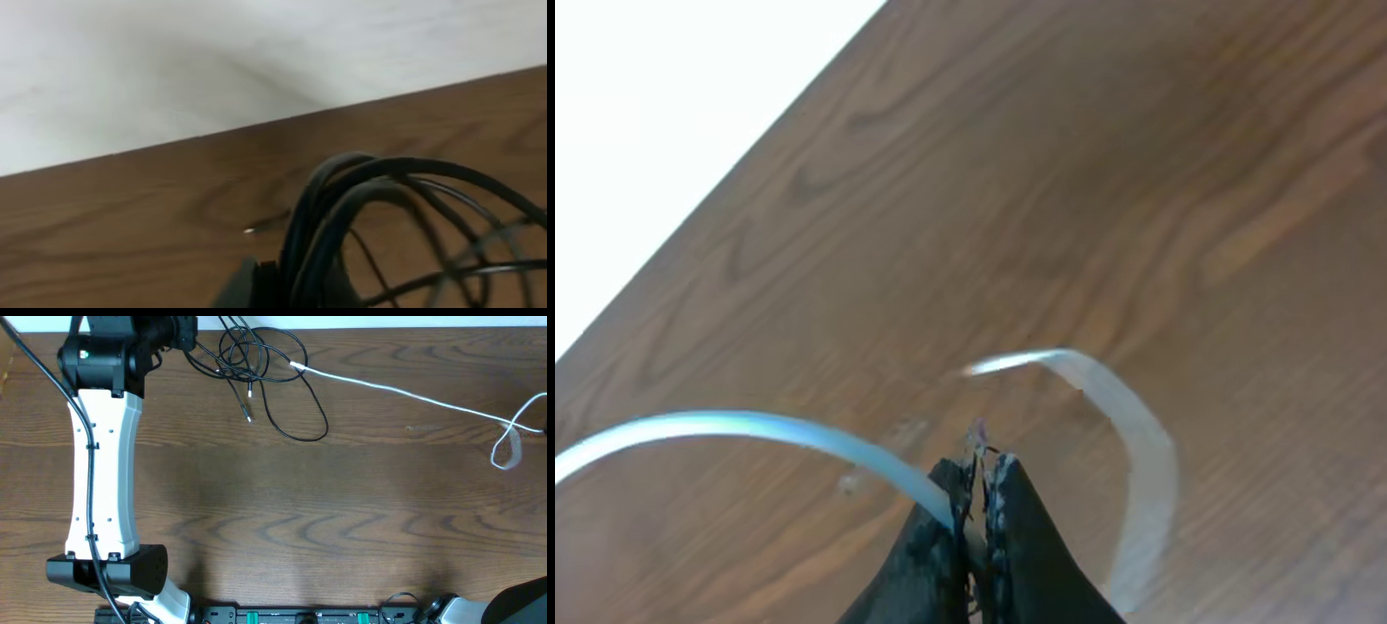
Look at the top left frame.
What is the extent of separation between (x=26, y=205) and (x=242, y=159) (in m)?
0.264

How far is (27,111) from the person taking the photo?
17.84 inches

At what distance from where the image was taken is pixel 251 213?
51.4 centimetres

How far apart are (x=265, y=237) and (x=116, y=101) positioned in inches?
8.69

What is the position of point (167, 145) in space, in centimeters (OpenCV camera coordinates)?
(-13.5, -1.1, 56.0)

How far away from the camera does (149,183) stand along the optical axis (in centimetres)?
53.8

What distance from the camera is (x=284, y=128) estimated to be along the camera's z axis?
56.4 centimetres

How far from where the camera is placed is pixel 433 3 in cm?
43.4

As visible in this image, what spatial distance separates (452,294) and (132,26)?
0.416 m

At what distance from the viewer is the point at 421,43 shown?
19.27 inches

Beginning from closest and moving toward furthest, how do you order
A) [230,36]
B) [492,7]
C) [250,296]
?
1. [250,296]
2. [230,36]
3. [492,7]

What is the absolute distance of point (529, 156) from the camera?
20.74 inches

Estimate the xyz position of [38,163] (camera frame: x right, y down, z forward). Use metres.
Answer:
(-0.289, 0.011, 0.544)

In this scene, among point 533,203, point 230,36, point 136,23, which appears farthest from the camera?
point 533,203

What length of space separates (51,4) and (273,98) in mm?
258

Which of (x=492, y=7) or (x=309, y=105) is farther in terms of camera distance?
(x=309, y=105)

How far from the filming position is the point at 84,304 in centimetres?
47.9

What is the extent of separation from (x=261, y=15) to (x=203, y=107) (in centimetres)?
15.1

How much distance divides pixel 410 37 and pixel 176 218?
0.337m

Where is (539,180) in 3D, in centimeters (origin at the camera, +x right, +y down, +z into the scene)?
(31.9, 3.2, 51.3)

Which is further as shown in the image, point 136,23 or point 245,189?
point 245,189

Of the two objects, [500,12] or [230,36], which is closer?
[230,36]

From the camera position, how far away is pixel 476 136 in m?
0.543
